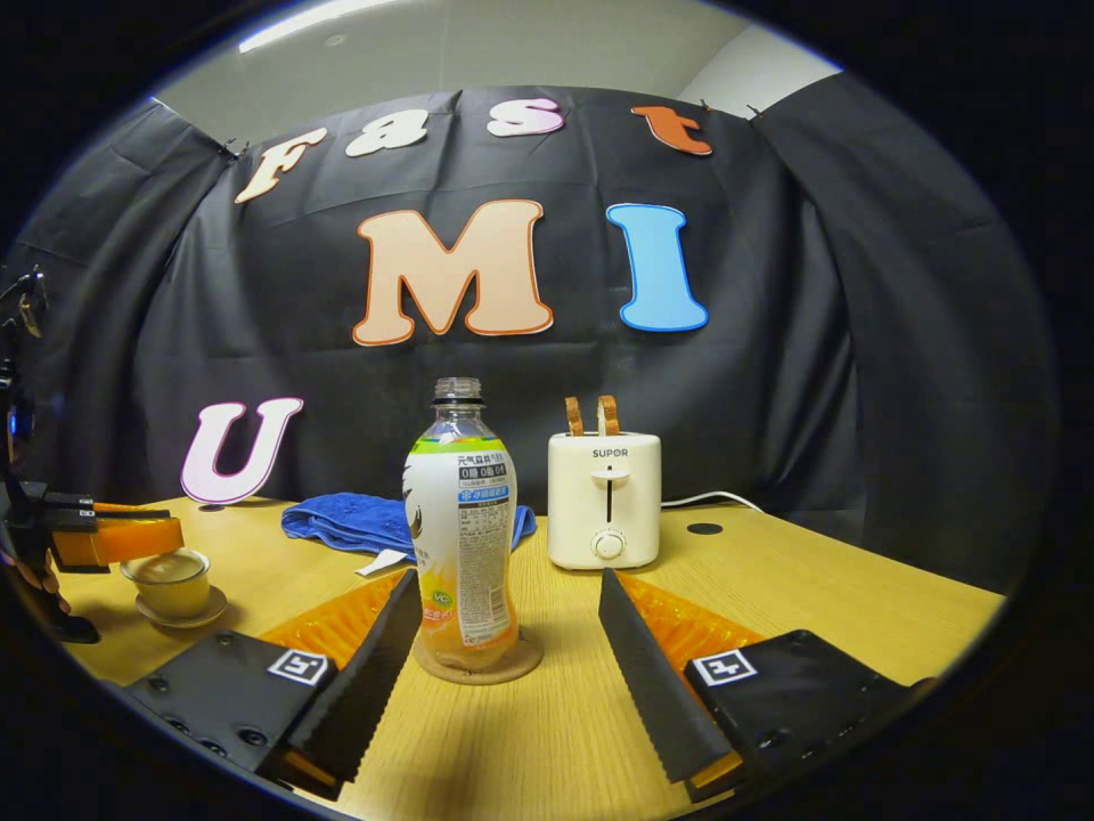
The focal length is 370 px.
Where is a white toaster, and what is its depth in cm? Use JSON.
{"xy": [604, 500], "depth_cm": 36.8}
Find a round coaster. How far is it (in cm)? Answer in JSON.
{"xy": [479, 668], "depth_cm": 19.3}
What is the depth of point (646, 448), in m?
0.362
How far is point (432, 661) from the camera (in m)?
0.205
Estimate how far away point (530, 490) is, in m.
0.738
